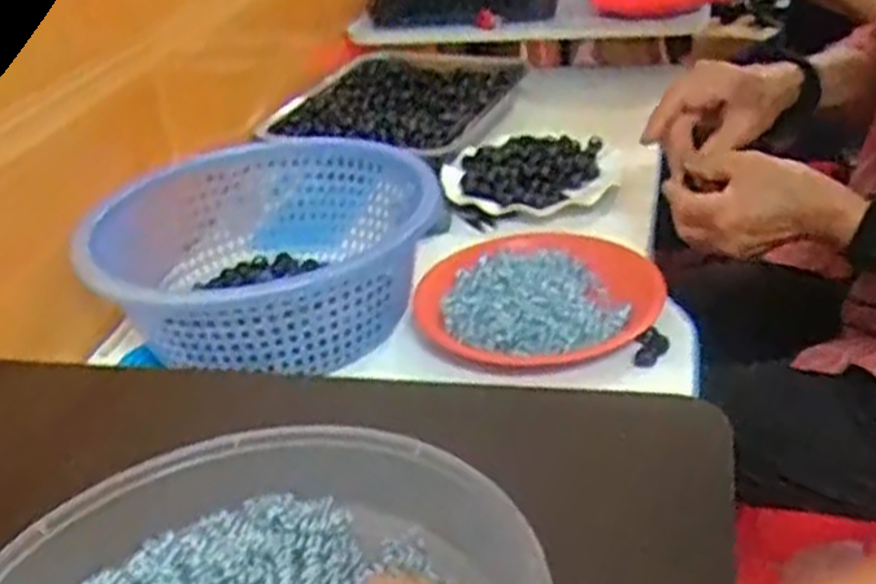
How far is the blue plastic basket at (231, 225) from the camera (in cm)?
77.4
